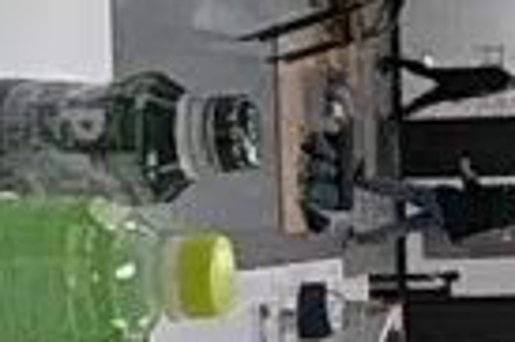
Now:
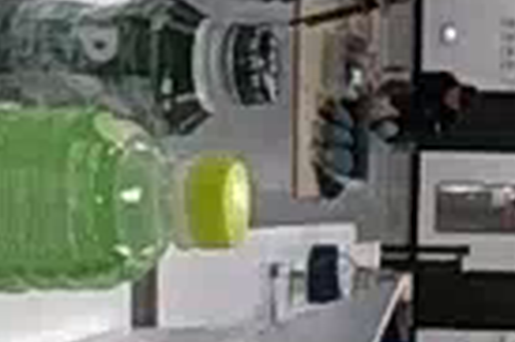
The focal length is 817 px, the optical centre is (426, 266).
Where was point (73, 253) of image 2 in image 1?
[73, 330]
